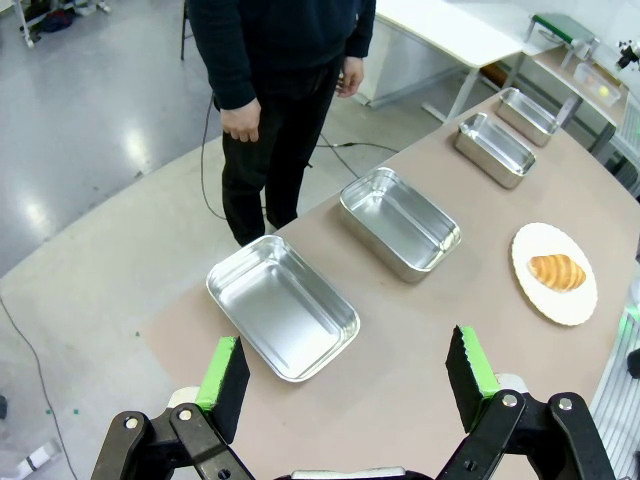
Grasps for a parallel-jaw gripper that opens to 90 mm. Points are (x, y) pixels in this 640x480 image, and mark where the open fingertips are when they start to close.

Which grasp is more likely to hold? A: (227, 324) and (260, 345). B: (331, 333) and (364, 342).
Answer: B

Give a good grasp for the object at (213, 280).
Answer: [[239, 346], [256, 333]]

